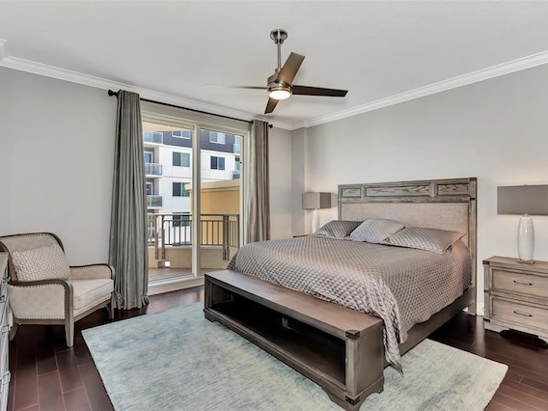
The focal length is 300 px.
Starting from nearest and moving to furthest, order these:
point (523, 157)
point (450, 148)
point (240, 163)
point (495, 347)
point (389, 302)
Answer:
point (389, 302), point (495, 347), point (523, 157), point (450, 148), point (240, 163)

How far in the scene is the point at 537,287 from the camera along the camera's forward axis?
282 centimetres

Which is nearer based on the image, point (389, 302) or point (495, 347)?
point (389, 302)

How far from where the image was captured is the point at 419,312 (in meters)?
2.45

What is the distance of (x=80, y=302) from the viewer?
300 cm

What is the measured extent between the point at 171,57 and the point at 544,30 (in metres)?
3.63

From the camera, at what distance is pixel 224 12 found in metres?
2.49

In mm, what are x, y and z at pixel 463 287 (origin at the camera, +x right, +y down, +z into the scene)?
(2137, 918, 3328)

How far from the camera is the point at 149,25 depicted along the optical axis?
2706 millimetres

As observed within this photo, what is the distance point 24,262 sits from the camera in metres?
2.97

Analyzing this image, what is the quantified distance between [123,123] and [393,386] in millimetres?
4141

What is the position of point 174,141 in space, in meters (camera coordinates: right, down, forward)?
(-1.63, -1.05, 5.01)

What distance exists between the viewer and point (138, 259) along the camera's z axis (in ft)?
13.3

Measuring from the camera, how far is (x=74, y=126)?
12.5 ft

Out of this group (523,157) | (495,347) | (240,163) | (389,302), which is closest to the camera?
(389,302)

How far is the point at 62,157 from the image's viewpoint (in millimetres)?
3731

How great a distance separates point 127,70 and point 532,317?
16.6 ft

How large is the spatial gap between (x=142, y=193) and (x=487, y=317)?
4373 millimetres

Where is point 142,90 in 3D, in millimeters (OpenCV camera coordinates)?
(-1817, -1596, 4238)

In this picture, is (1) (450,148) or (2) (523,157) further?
(1) (450,148)

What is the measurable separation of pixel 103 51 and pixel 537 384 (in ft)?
15.9

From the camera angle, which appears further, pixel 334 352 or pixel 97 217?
pixel 97 217

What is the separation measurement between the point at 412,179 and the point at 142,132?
3.84 m
